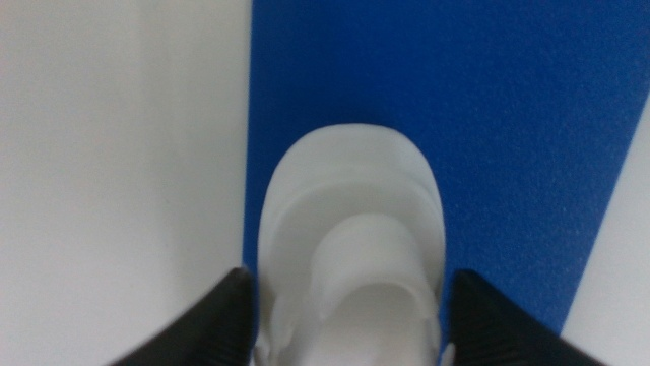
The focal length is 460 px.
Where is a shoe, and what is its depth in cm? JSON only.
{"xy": [349, 212], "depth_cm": 11.7}
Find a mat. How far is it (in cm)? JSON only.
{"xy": [508, 121], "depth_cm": 11.9}
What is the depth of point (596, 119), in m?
0.117
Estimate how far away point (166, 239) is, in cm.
13.5
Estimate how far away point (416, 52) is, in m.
0.113
